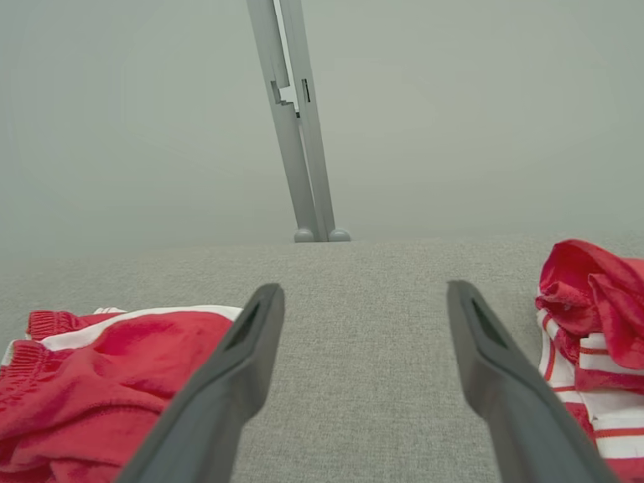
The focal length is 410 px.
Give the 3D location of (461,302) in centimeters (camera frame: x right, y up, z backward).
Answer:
(3.3, -1.5, -9.6)

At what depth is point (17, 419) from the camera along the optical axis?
0.20 m

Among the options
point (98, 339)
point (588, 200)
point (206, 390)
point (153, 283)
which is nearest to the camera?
point (206, 390)

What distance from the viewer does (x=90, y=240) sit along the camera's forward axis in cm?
91.8

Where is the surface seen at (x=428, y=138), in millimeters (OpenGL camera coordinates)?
(169, 162, -652)

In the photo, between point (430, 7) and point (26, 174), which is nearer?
point (430, 7)

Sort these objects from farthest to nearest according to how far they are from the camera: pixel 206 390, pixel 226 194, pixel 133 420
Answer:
pixel 226 194, pixel 133 420, pixel 206 390

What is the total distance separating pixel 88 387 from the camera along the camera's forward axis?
0.688 feet

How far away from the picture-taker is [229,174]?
0.77 metres

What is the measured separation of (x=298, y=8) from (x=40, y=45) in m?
0.46

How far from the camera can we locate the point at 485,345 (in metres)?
0.08

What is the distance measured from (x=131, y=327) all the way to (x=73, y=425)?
8.1 centimetres

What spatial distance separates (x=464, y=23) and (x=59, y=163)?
2.542 ft

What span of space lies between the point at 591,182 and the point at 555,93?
6.18 inches

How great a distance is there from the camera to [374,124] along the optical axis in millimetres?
662

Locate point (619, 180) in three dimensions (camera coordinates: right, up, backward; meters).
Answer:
(0.467, 0.096, -0.614)

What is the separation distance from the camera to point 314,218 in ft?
2.56

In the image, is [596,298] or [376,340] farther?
[376,340]

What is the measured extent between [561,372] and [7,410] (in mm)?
306

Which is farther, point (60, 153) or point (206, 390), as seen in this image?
point (60, 153)

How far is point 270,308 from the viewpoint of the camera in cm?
10.0

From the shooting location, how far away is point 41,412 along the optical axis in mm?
205

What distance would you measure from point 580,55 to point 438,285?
0.45 meters
